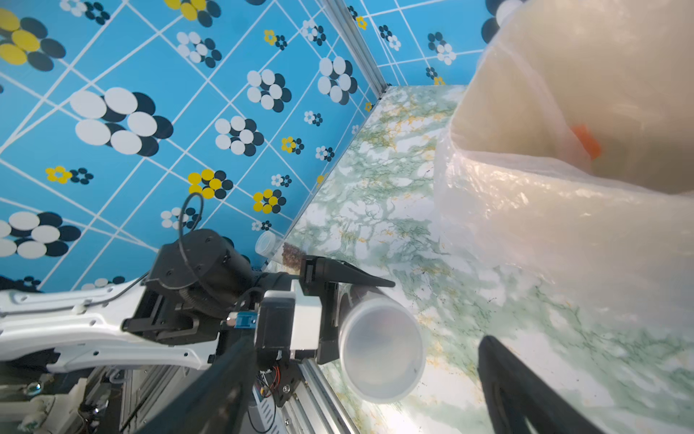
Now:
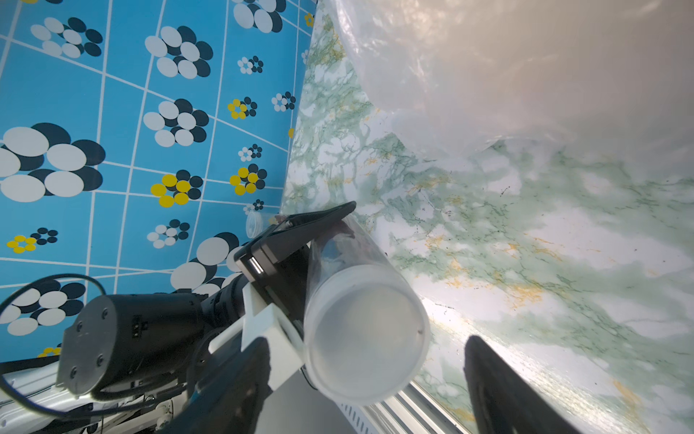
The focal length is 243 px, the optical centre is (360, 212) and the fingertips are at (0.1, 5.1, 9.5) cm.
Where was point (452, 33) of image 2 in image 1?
[510, 210]
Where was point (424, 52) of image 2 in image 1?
[491, 209]
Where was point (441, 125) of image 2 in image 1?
[481, 244]
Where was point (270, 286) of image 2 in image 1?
[308, 289]
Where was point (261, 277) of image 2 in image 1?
[308, 281]
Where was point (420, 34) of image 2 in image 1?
[494, 202]
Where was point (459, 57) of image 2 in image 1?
[509, 220]
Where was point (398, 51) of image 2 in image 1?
[476, 200]
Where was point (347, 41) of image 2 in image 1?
[442, 178]
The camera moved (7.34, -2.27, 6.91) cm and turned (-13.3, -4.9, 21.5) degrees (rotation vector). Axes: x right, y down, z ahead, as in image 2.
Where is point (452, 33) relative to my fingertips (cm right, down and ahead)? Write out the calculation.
Same point in image 1: (510, 210)
Lens distortion: small
With the camera's turn undone = (510, 210) rotated by (13.3, 4.9, -21.5) degrees = (526, 85)
Disparity in x = 526 - 452 = 74 px
Pixels from centre = 526 - 360 = 166 px
Depth = (focal length * move right - pixels from centre * move ahead) / disparity = (243 * 7.34 - 166 * 6.91) / 74 = (1783.62 - 1147.06) / 74 = 636.56 / 74 = 8.6 cm
Right of the camera: about 3.2 cm
Down from the camera: about -6.0 cm
From the fingertips = (right, down, depth) - fingertips = (3.2, -6.0, 8.6) - (0.1, 5.1, 9.5) = (3.1, -11.1, -0.9) cm
If I closed now, would that point be between the fingertips? no
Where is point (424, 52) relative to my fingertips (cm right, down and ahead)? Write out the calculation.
Same point in image 1: (491, 209)
Lens distortion: small
With the camera's turn undone = (491, 209) rotated by (13.3, 4.9, -21.5) degrees = (505, 93)
Disparity in x = 505 - 424 = 81 px
Pixels from centre = 505 - 360 = 145 px
Depth = (focal length * move right - pixels from centre * move ahead) / disparity = (243 * 7.34 - 145 * 6.91) / 81 = (1783.62 - 1001.95) / 81 = 781.67 / 81 = 9.7 cm
Right of the camera: about 2.5 cm
Down from the camera: about -5.9 cm
From the fingertips = (right, down, depth) - fingertips = (2.5, -5.9, 9.7) - (0.1, 5.1, 9.5) = (2.4, -11.0, 0.2) cm
If I closed now, would that point be between the fingertips? no
